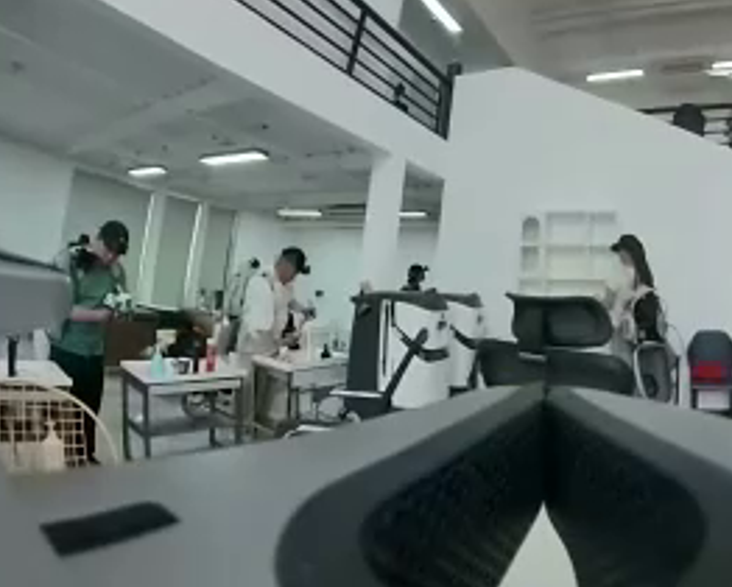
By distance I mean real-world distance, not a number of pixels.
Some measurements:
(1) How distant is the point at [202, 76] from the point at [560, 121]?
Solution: ~3.48 metres
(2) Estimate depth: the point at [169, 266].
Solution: ~8.30 metres
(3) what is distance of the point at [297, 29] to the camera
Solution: ~3.43 metres
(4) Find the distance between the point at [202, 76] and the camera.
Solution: ~3.50 metres
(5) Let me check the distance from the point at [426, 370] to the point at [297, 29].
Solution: ~3.14 metres
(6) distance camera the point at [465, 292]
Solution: ~4.44 metres
